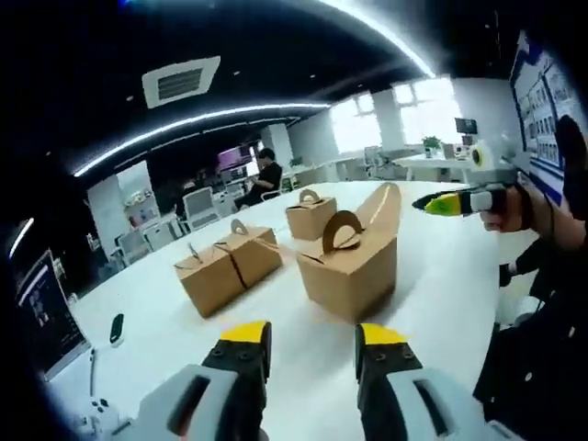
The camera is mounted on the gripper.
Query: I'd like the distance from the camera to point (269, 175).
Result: 2.49 m
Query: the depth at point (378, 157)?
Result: 4.28 m
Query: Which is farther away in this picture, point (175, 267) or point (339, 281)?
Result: point (175, 267)
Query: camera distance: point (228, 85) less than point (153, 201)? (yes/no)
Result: yes
